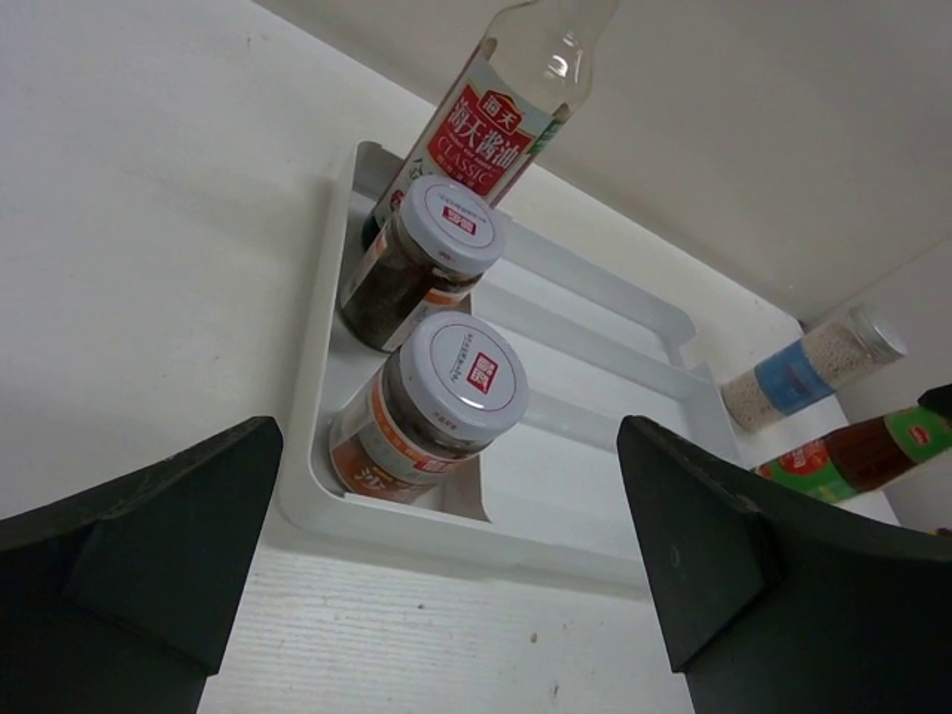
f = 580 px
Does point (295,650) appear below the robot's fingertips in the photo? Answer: yes
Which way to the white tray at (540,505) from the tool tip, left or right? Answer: right
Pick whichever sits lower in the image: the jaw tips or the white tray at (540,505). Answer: the white tray at (540,505)
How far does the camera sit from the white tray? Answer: 365mm
